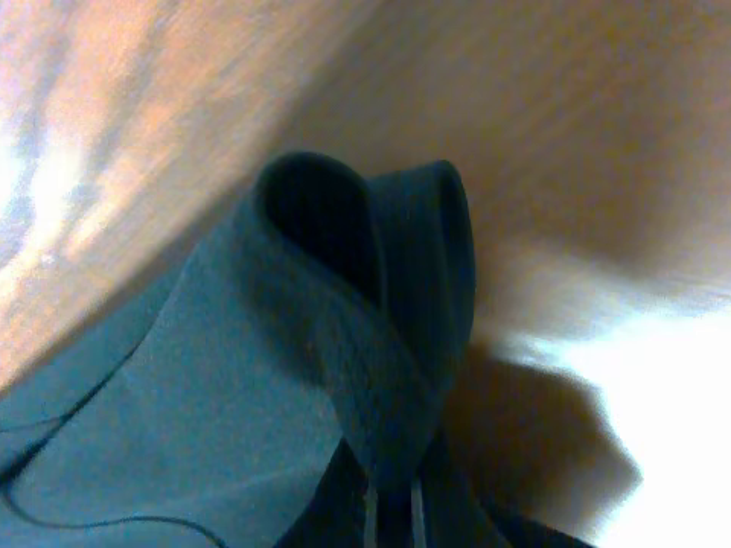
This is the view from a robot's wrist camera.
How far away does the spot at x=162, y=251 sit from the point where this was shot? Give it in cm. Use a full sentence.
The z-distance from the camera to the spot at x=162, y=251 is 13.9 centimeters.
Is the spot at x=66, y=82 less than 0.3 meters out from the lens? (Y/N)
Y
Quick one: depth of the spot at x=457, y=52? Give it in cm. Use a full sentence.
Along the camera's viewing axis, the spot at x=457, y=52 is 9.3 centimeters out.
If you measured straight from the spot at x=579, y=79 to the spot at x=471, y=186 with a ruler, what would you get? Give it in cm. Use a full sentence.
The distance of the spot at x=579, y=79 from the spot at x=471, y=186 is about 2.8 centimeters.
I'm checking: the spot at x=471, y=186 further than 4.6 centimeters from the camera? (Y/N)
Y
